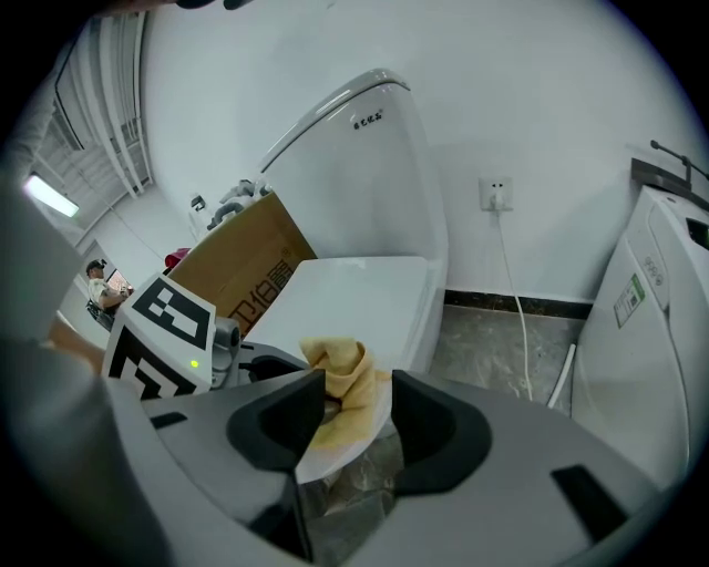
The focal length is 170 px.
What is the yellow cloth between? The gripper's black jaws
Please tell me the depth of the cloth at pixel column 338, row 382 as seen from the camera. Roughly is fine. It's 14 centimetres away.
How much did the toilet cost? The photo can't tell us what the toilet cost.
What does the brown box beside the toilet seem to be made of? It seems to be made of cardboard.
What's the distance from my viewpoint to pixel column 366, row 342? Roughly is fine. Close to 23 centimetres.
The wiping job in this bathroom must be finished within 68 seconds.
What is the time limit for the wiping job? The time limit is 68 seconds.
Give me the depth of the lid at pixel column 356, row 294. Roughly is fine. The lid at pixel column 356, row 294 sits about 29 centimetres away.
